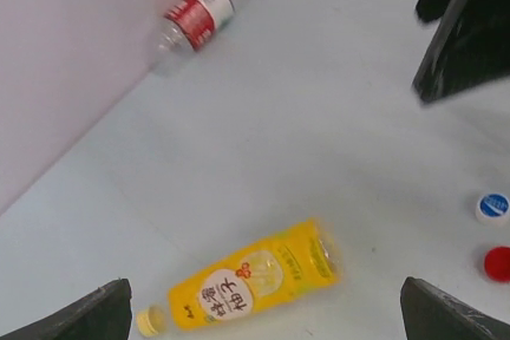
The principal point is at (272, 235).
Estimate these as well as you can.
**Estimate the position of the white label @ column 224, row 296 with respect to the gripper's fingertips: three numbers x, y, z in m, camera axes x right, y down, z forward.**
(-0.043, 0.041, 0.289)

**The yellow bottle's position minus the fingertip position, in camera axes x right, y down, z forward, units of m: what is it?**
(0.018, 0.008, 0.267)

